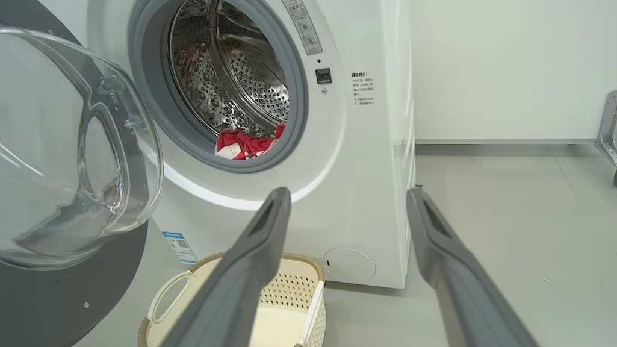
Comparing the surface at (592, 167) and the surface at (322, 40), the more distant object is the surface at (592, 167).
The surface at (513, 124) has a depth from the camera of eighty-seven centimetres.
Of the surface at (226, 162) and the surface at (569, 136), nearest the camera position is the surface at (226, 162).
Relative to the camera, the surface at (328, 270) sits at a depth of sixty-two centimetres.
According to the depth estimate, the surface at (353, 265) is fifty-eight centimetres from the camera.
